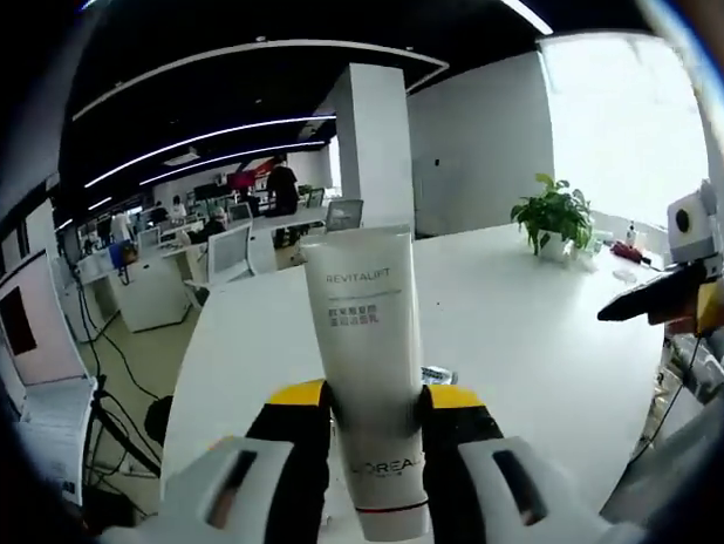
Query: The spot at pixel 526,388 closer than the spot at pixel 500,372? Reply YES or NO.
Result: YES
Query: The spot at pixel 397,109 closer than the spot at pixel 350,373? Reply YES or NO.
Result: NO
Query: The spot at pixel 387,93 closer than the spot at pixel 327,97? Reply YES or NO.
Result: YES
